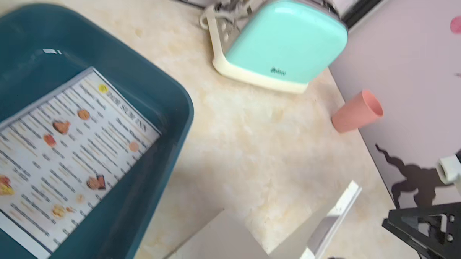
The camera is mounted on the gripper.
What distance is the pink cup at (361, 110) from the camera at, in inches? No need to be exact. 25 in
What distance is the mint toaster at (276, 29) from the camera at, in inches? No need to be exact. 18 in
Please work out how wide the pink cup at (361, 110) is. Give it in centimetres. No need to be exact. 7 cm
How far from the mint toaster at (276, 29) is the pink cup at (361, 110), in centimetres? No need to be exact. 32 cm
